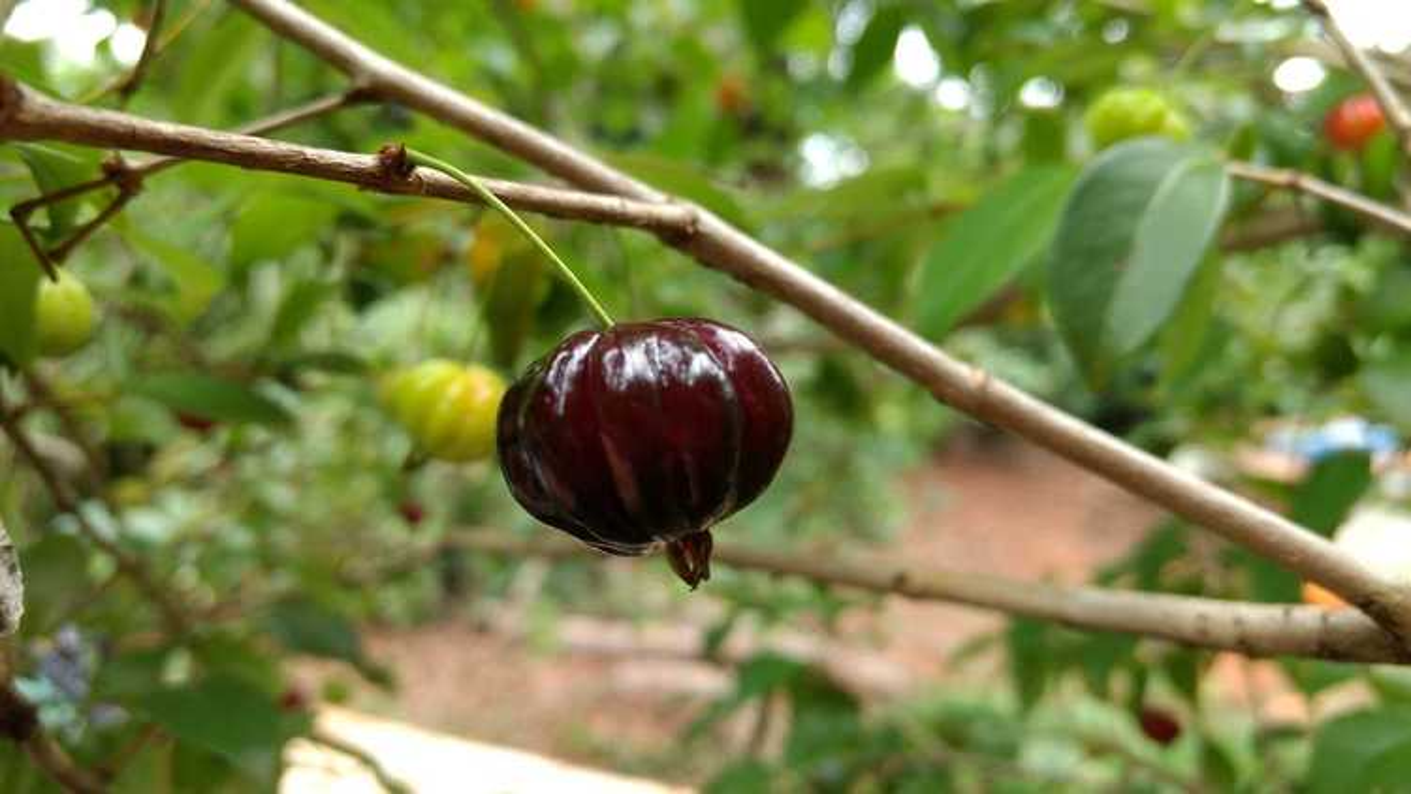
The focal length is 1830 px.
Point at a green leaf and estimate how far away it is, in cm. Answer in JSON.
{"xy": [1129, 247], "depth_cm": 23.1}
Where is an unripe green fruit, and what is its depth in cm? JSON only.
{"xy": [446, 407], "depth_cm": 26.8}
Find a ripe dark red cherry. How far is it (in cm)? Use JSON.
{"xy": [644, 435], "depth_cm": 17.7}
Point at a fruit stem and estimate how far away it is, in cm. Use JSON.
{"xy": [518, 226], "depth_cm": 17.3}
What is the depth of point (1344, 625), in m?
0.196
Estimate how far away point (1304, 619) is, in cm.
19.9
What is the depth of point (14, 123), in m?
0.153
